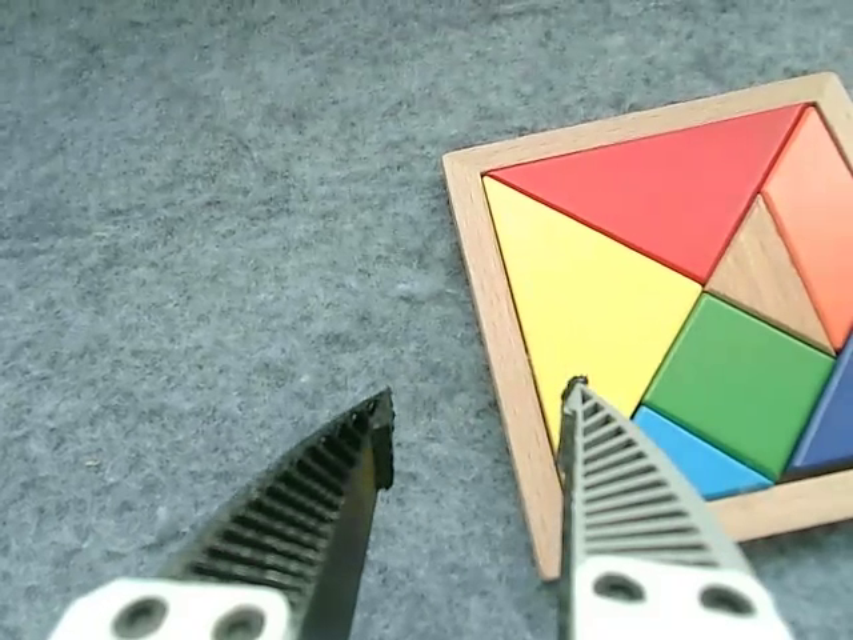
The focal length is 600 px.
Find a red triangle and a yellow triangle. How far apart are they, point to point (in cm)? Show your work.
Red triangle: pixel (671, 194), depth: about 17.2 cm
Yellow triangle: pixel (603, 310), depth: about 16.2 cm
Difference across the image: about 4.0 cm
Depth difference = 17.2 - 16.2 = 1.0 cm
Distance = sqrt(difference across the image^2 + depth difference^2) = sqrt(4.0^2 + 1.0^2) = 4.1 cm
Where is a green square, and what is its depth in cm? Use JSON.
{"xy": [741, 383], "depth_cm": 15.1}
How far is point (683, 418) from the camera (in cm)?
15.0
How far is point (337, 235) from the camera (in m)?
0.191
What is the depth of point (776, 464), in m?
0.144
